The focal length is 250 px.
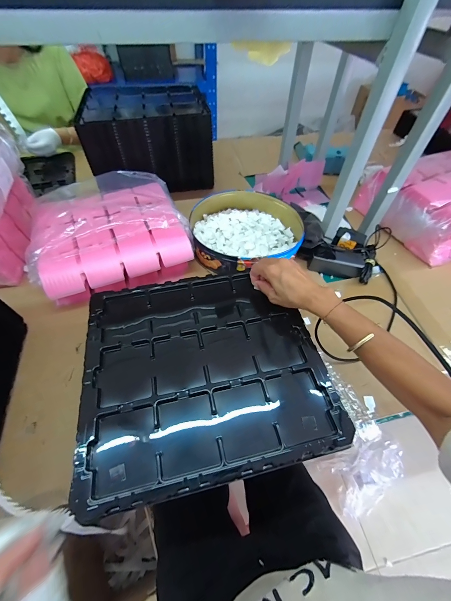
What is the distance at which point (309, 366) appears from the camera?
40.4 centimetres

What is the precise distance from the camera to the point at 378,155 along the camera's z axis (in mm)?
1097

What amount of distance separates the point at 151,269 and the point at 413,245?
0.693m

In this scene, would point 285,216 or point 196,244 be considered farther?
point 285,216

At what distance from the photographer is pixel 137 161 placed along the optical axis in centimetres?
76.0

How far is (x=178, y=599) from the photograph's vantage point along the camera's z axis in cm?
42.4

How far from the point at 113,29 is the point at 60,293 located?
0.438 metres

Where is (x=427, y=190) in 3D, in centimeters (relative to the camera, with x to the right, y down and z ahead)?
(51.3, -27.9, 63.9)

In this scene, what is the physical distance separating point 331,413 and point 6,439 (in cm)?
52.0

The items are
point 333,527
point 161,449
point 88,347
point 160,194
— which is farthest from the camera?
point 160,194

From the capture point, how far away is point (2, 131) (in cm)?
60.3

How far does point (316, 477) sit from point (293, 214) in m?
1.012

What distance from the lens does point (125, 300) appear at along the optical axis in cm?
47.3

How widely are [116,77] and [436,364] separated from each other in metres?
2.552

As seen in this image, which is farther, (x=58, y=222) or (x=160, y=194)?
(x=160, y=194)

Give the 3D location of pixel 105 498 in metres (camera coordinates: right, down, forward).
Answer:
(-0.145, 0.240, 0.305)

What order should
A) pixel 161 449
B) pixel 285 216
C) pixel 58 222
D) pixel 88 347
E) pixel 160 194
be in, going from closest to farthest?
pixel 161 449 < pixel 88 347 < pixel 58 222 < pixel 160 194 < pixel 285 216

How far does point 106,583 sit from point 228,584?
64.2 centimetres

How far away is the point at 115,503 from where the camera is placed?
29.5cm

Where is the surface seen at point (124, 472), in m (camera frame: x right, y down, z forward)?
(-0.129, 0.221, 0.324)

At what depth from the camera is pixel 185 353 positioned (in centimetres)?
42.0

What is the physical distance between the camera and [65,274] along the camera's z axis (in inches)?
20.79

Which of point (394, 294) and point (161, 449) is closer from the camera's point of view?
point (161, 449)
